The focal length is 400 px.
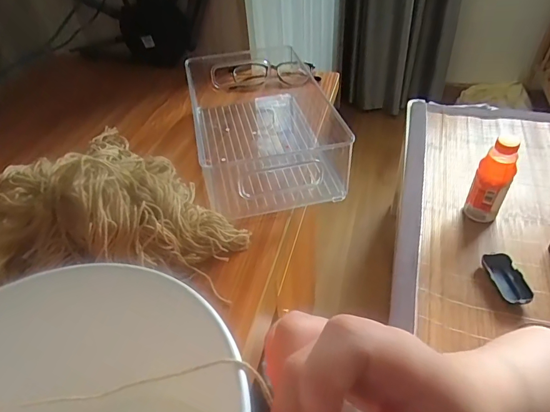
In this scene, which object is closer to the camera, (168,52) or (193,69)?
(193,69)

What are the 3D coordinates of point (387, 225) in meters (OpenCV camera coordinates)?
(0.410, 0.072, 1.465)

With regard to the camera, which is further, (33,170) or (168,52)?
(168,52)

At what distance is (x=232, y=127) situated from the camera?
1.776 ft

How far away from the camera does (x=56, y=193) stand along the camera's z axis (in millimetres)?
331

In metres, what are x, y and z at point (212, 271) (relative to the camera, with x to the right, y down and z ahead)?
(-0.057, 0.060, 0.365)

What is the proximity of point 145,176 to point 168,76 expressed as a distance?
425 millimetres

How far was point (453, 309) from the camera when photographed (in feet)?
2.312

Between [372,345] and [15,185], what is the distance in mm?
345

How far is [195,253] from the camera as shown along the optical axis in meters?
0.367

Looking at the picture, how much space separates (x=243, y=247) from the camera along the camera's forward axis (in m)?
0.386

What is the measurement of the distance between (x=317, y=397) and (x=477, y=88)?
184.6 centimetres

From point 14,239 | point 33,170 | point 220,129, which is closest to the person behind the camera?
point 14,239

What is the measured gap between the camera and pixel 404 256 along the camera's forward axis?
0.797m

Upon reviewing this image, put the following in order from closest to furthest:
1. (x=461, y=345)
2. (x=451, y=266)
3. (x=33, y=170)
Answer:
(x=33, y=170), (x=461, y=345), (x=451, y=266)

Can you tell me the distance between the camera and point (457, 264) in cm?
77.7

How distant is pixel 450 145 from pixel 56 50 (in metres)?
0.891

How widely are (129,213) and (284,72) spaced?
1.312 ft

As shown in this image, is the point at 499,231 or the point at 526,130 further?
the point at 526,130

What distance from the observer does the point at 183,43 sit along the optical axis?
0.679 meters

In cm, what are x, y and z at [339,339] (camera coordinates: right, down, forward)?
(2.4, 4.9, 14.8)

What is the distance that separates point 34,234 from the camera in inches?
12.67

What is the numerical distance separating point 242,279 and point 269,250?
0.042m
